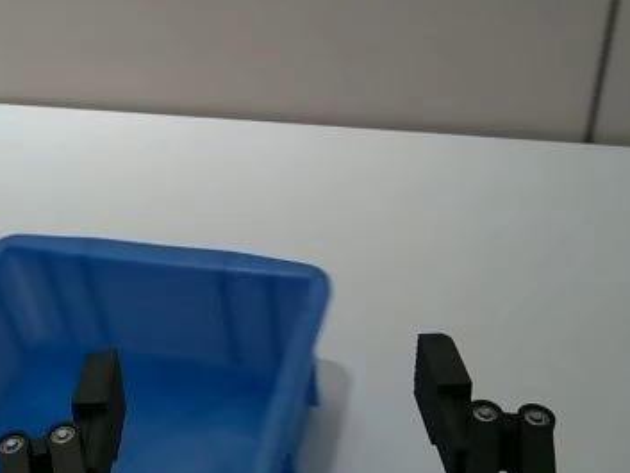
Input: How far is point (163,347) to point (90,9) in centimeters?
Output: 33.3
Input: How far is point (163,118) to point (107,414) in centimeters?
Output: 46.3
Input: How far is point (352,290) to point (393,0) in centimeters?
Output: 22.0
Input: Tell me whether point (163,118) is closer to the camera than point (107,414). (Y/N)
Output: N
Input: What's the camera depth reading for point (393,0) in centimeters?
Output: 50.2
